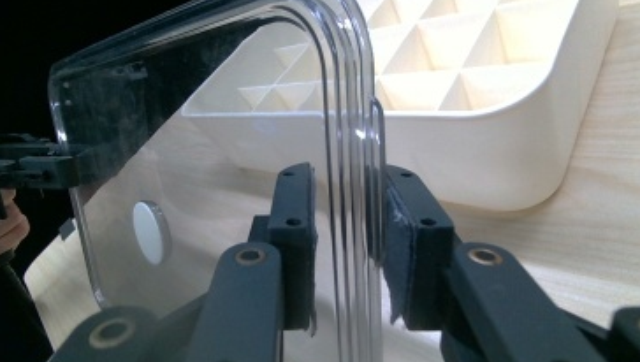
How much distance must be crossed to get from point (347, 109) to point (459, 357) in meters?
0.056

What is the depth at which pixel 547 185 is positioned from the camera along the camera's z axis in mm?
185

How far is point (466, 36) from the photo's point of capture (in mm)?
270

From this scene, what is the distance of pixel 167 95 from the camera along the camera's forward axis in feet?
0.667

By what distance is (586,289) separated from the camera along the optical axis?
164mm

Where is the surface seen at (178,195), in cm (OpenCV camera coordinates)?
(-8.4, 0.9, 22.5)

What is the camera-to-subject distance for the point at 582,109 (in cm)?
20.9

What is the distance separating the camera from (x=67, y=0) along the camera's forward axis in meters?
1.116

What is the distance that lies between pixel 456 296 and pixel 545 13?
0.753 ft

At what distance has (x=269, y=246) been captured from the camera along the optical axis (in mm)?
73

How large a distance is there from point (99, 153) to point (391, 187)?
242mm

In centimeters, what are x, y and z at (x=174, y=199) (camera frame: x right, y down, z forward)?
(-8.7, 1.1, 22.7)

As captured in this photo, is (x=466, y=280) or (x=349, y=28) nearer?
(x=466, y=280)

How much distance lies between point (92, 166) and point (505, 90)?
278 millimetres

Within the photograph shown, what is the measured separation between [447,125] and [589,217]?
8.5cm

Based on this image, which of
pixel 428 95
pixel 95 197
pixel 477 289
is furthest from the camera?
pixel 95 197

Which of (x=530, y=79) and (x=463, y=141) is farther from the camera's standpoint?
(x=530, y=79)

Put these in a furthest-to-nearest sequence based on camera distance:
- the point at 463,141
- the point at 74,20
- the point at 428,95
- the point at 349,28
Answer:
1. the point at 74,20
2. the point at 428,95
3. the point at 463,141
4. the point at 349,28

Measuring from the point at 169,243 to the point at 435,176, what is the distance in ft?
0.524

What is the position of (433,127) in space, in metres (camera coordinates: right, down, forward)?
(0.050, -0.024, 0.168)

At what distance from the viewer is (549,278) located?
0.173 metres

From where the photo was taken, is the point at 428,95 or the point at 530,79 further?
the point at 428,95

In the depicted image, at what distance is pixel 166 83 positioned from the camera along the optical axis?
19.9 centimetres
